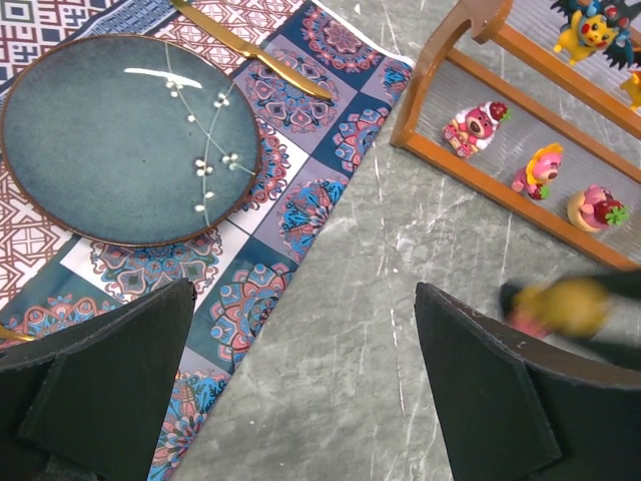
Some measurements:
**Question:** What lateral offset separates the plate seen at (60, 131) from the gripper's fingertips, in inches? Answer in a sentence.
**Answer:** Seen from the wrist camera, the plate seen at (60, 131) is offset from the fingertips by 8.8 in to the left.

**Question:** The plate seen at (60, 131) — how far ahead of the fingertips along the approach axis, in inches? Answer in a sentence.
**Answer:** Only counting the approach direction, the plate seen at (60, 131) is forward of the fingertip plane by 8.1 in.

